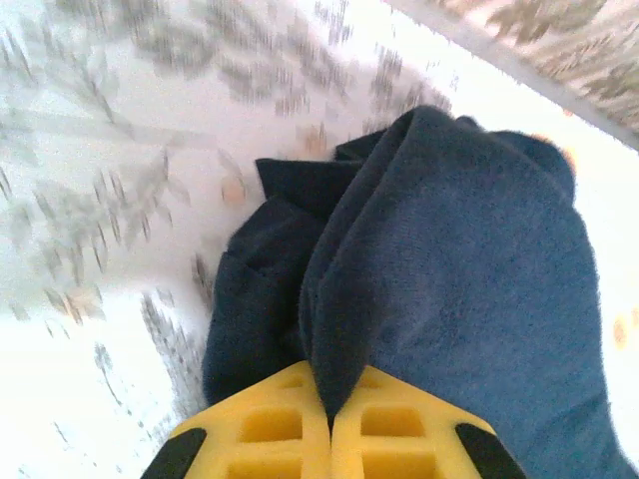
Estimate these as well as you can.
1. Estimate the distance between the camera and pixel (312, 47). Tell me briefly.
16.0 centimeters, roughly.
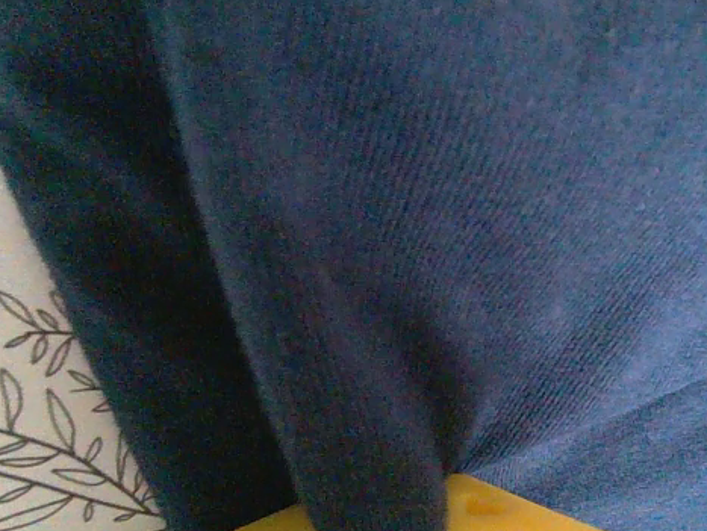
2. Estimate the distance between the camera and pixel (298, 478). Tell me briefly.
6.6 centimeters, roughly.
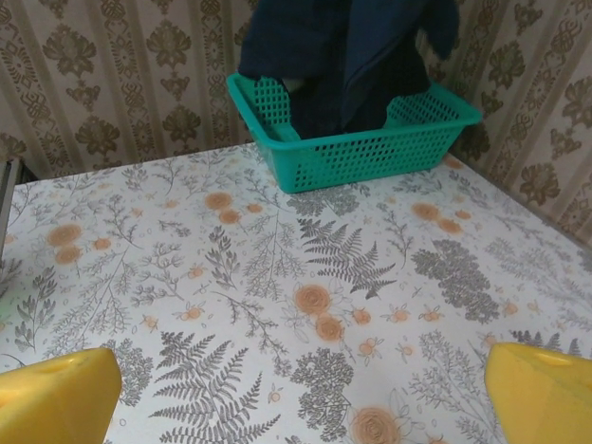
3. Estimate the distance between the camera and pixel (252, 367). Tell me briefly.
35.3 centimeters, roughly.
